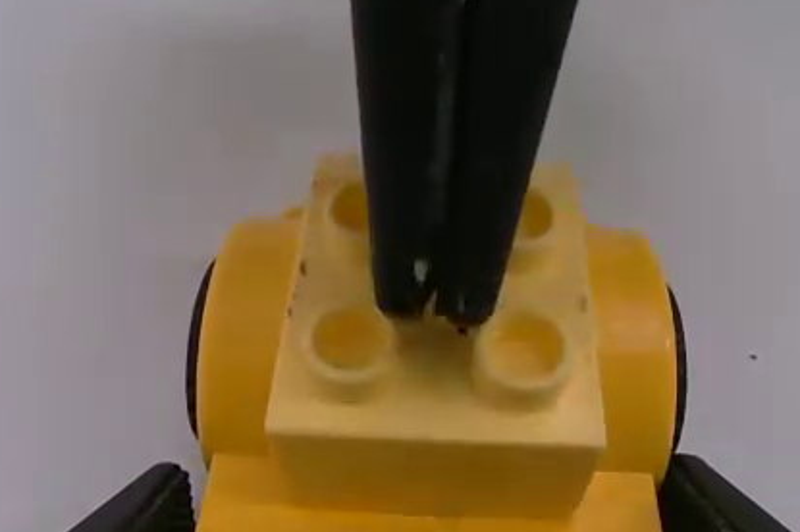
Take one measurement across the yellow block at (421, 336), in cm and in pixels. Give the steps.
Physical span ~ 3.1 cm
Edge pixels: (284, 330), (596, 345)
Span in the image = sqrt((596 - 284)**2 + (345 - 330)**2) = 312 px
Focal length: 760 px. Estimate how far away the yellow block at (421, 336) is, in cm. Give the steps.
Depth = focal length * physical span / span in the image = 760 * 3.1 / 312 = 7.6 cm
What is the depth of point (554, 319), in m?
0.073
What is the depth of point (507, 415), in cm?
7.1
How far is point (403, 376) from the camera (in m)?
0.073
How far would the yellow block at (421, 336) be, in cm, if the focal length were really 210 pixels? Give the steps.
Depth = focal length * physical span / span in the image = 210 * 3.1 / 312 = 2.1 cm
